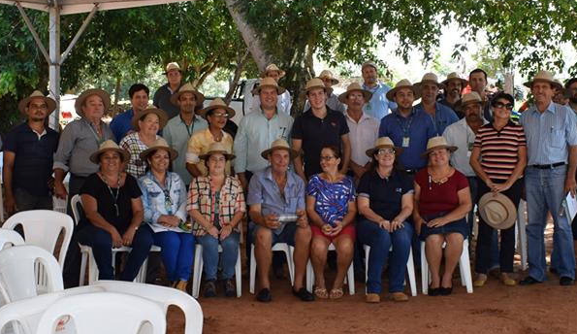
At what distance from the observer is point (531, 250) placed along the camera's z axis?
6077 mm

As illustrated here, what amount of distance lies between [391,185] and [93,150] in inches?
96.6

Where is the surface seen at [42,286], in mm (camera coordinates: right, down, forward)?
(-1356, 659, 4116)

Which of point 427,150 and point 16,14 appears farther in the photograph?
point 16,14

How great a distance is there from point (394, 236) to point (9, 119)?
7.65 m

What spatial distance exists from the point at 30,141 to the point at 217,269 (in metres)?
1.87

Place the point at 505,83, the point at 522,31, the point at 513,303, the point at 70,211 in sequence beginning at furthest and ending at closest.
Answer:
the point at 505,83, the point at 522,31, the point at 70,211, the point at 513,303

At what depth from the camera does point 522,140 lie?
235 inches

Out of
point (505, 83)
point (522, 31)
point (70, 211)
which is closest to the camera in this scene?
point (70, 211)

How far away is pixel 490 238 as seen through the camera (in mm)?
6202

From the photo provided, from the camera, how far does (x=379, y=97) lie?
26.1 feet

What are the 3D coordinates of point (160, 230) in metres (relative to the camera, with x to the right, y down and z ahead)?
(-0.99, 0.49, 5.74)

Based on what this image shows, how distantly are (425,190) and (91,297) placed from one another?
3940 millimetres

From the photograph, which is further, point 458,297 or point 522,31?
point 522,31

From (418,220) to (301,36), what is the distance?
14.4 ft

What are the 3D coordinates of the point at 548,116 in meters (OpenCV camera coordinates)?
(2.09, -0.40, 5.93)

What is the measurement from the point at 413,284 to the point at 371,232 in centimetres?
55

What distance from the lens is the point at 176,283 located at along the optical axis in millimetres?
5661

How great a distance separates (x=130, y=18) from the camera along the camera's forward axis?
419 inches

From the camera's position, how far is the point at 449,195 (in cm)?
591

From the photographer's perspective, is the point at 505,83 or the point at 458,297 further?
the point at 505,83

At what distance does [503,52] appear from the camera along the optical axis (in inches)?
394

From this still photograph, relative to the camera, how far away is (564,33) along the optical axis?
9460 mm
